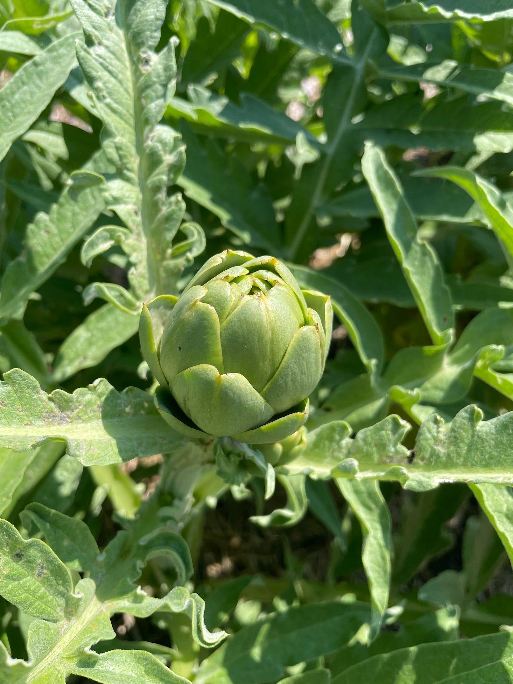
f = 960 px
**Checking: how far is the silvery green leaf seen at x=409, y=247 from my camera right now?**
That's 52.9 centimetres.

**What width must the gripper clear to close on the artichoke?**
I'd put it at 8.6 centimetres.

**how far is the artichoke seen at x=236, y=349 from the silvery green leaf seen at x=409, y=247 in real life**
Close to 15.7 centimetres.

